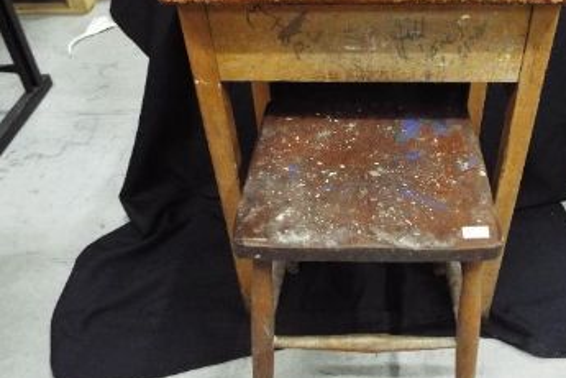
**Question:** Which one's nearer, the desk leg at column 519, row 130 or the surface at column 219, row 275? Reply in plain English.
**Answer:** Of the desk leg at column 519, row 130 and the surface at column 219, row 275, the shallower in depth is the desk leg at column 519, row 130.

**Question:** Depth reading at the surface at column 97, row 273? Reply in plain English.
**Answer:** The surface at column 97, row 273 lies at roughly 1.69 metres from the camera.

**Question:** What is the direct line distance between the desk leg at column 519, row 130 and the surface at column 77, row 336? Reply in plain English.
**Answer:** The actual distance between the desk leg at column 519, row 130 and the surface at column 77, row 336 is close to 0.98 metres.

